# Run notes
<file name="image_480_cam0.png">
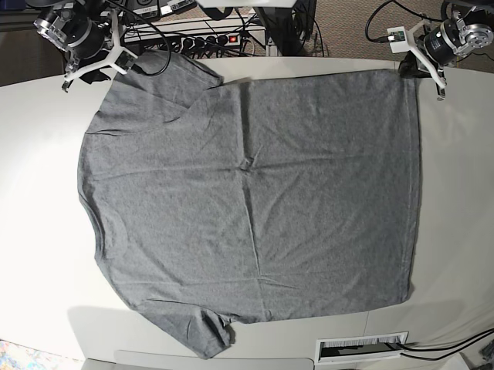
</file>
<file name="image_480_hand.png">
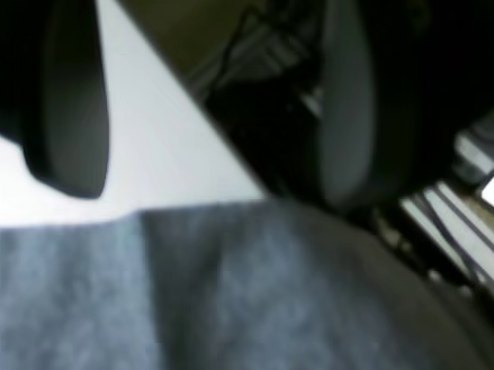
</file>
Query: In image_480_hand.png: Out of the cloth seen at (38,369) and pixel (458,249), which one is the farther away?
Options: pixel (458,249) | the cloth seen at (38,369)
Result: pixel (458,249)
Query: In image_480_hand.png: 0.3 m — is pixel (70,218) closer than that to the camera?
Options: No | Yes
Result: Yes
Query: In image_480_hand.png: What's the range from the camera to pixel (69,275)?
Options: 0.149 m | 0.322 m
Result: 0.149 m
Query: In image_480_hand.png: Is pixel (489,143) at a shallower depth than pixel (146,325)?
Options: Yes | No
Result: No
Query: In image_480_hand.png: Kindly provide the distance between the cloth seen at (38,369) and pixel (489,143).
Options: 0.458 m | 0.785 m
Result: 0.785 m
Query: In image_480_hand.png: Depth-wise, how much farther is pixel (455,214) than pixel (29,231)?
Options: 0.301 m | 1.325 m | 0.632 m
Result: 0.632 m
